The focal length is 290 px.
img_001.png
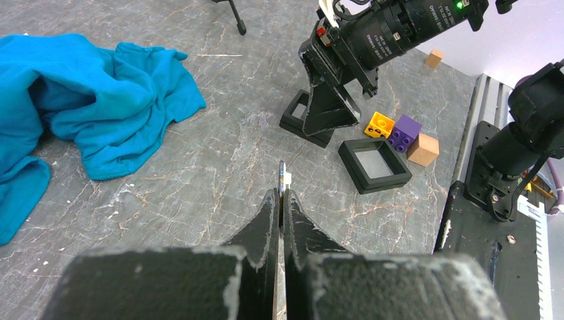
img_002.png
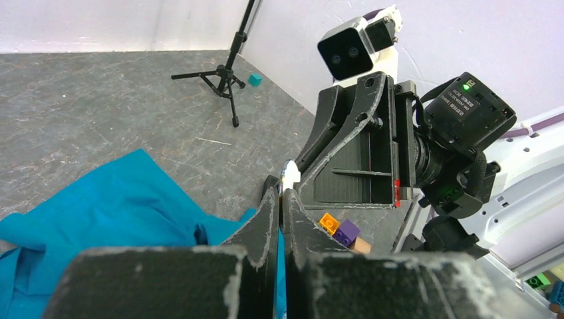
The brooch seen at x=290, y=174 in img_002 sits 16.0 cm from the camera.
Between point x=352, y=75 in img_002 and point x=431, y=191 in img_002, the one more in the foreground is point x=352, y=75 in img_002.
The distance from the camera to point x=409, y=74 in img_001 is 55.5 cm.
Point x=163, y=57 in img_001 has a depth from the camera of 36.4 cm.
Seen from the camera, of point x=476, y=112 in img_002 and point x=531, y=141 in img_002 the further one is point x=531, y=141 in img_002.
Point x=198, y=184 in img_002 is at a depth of 46.3 cm.
